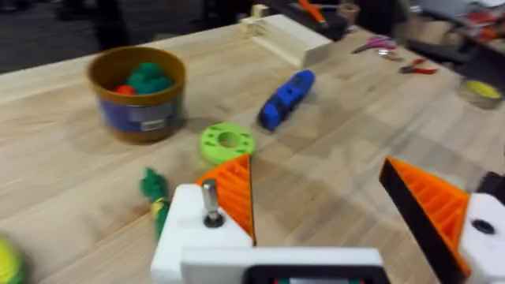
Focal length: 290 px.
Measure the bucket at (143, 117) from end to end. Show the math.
Real size: about 16.0 cm
Opposite edges: (136, 46), (136, 142)
Apparent size = 142 - 46 = 96 px
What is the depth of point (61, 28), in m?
2.401
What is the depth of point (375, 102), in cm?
64.7
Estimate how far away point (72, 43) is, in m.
2.254
